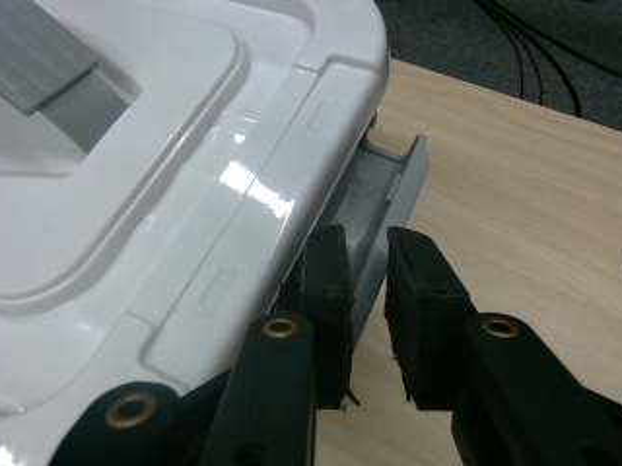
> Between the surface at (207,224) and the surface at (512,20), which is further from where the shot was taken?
surface at (512,20)
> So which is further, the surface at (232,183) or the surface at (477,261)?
surface at (477,261)
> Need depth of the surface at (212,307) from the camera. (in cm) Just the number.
9.1
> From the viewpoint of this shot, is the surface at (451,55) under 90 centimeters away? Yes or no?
no
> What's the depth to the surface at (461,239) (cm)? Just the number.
23.2
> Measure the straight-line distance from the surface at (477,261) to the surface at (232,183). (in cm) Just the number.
16.2
